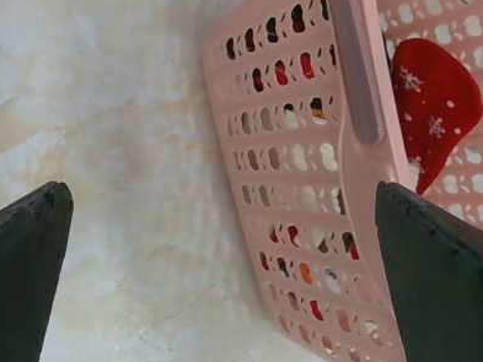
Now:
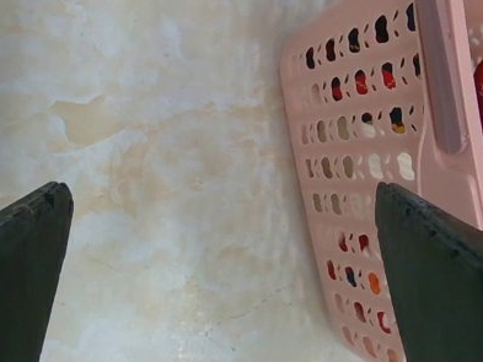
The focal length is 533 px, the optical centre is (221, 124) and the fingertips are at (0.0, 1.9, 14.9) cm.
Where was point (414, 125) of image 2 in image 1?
[334, 115]
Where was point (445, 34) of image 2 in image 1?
[357, 24]
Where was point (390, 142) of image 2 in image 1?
[312, 133]
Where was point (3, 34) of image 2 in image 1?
out of view
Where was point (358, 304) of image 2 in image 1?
[291, 294]
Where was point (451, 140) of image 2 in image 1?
[369, 131]
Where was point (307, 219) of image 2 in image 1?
[238, 211]
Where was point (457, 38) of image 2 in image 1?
[370, 27]
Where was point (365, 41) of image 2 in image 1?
[283, 30]
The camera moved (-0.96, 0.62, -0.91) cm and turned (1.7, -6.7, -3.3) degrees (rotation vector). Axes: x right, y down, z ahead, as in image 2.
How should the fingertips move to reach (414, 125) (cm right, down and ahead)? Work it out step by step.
Same point in image 1: (334, 115)
Lens distortion: small
Corrected for the turn = (334, 115) rotated by (-1.7, 6.7, 3.3) degrees = (401, 139)
Disparity in y = 139 - 125 = 14 px
Pixels from centre = 139 - 124 = 15 px
Depth = (focal length * move down - pixels from centre * move ahead) / disparity = (533 * 0.62 - 15 * (-0.91)) / 14 = (330.46 - (-13.65)) / 14 = 344.11 / 14 = 24.6 cm
Right of the camera = (x - centre x) * depth / focal length = (414 - 221) * 24.6 / 533 = 8.9 cm
Down from the camera = (y - centre y) * depth / focal length = (125 - 124) * 24.6 / 533 = 0.0 cm
Offset = (right, down, depth) - fingertips = (8.9, 0.0, 24.6) - (0.0, 1.9, 14.9) = (8.9, -1.9, 9.7) cm
Between the fingers? no
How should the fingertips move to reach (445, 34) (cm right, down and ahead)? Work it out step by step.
Same point in image 1: (357, 24)
Lens distortion: small, but the point shifts too little to triangulate reliably
Estimated depth: about 20.2 cm
Right of the camera = (x - centre x) * depth / focal length = (445 - 221) * 20.2 / 533 = 8.5 cm
Down from the camera = (y - centre y) * depth / focal length = (34 - 124) * 20.2 / 533 = -3.4 cm
Offset = (right, down, depth) - fingertips = (8.5, -3.4, 20.2) - (0.0, 1.9, 14.9) = (8.5, -5.3, 5.3) cm
Between the fingers? no
